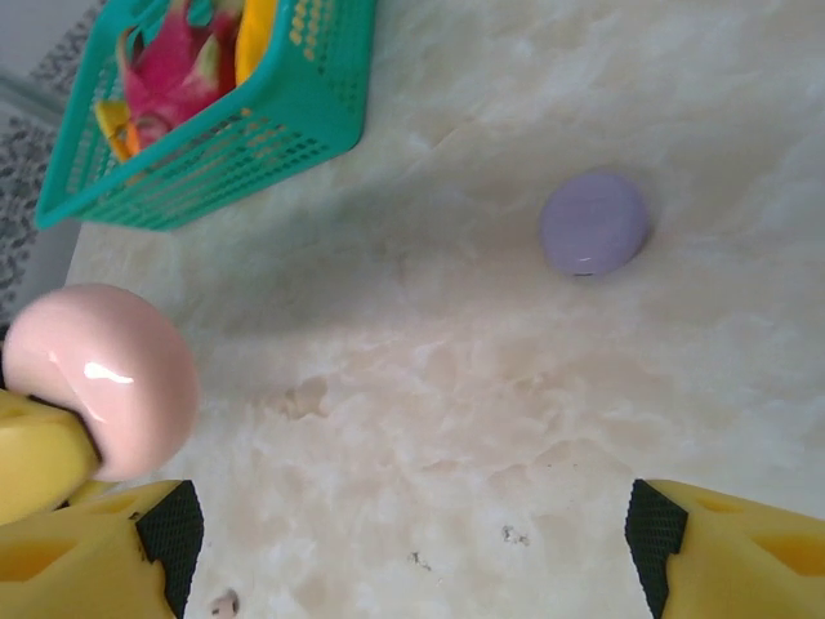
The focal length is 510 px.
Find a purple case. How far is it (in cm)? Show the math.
Location: (594, 223)
Edge pixels: (540, 241), (647, 205)
Span in the image = √((647 − 540)² + (241 − 205)²) = 113 px
Real span ≈ 4.9 cm
Distance = focal length × real span / span in the image = 510 × 4.9 / 113 = 22.1 cm
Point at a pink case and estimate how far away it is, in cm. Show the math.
Location: (103, 381)
Edge pixels: (33, 301), (182, 444)
Span in the image = √((182 − 33)² + (444 − 301)²) = 207 px
Real span ≈ 4.8 cm
Distance = focal length × real span / span in the image = 510 × 4.8 / 207 = 11.8 cm
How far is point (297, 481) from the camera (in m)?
0.32
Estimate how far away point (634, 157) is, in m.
0.24
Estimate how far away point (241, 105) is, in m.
0.28
